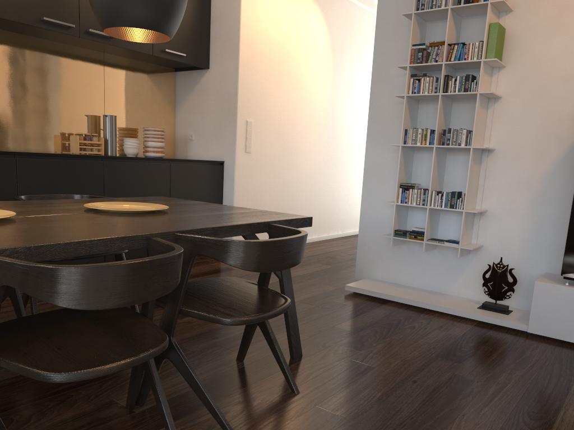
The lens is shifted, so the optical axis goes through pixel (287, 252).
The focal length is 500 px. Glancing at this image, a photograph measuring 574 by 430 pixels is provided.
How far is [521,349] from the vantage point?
2.66 meters

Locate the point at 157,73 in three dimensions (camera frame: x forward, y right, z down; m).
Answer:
(4.76, -1.25, -1.72)

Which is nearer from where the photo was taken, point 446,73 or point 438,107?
point 446,73

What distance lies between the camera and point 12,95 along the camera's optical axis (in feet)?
12.4

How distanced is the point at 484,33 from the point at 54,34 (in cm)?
305

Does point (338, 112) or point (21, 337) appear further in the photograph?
point (338, 112)

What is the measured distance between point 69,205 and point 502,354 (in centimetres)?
226

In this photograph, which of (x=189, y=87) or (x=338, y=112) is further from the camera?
(x=338, y=112)

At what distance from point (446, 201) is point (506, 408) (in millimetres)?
1591

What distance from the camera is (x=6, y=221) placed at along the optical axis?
5.41 feet

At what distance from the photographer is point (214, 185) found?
4632mm

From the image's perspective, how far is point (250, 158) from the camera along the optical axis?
475cm

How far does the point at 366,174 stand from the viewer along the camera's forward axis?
3.80m

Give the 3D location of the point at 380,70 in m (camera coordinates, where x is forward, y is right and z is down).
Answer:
(3.63, 0.69, -1.33)

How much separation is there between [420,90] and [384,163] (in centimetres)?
61

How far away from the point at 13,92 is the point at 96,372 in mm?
3353

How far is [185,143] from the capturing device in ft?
16.3

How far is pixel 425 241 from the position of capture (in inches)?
132

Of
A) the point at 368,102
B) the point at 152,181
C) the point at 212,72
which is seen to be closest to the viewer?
the point at 152,181

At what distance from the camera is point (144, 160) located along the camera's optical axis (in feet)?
13.1

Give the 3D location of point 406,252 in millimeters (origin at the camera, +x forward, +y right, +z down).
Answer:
(3671, 882, 4)

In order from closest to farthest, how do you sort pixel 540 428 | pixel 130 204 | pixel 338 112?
pixel 540 428
pixel 130 204
pixel 338 112

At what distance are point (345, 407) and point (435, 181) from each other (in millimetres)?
1920
